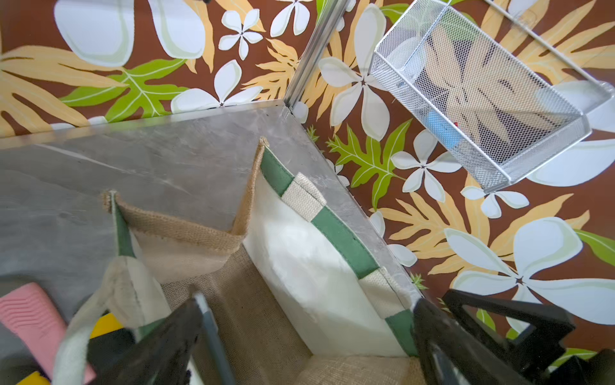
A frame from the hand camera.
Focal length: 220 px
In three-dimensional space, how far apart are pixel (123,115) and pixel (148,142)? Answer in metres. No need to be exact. ~0.08 metres.
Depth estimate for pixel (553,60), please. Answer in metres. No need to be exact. ~0.31 metres.
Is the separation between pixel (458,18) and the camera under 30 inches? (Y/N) Y.
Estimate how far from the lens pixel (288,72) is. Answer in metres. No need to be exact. ~0.60 metres.
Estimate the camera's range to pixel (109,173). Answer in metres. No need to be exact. ~0.34 metres.
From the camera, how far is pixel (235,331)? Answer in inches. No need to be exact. ~12 inches.
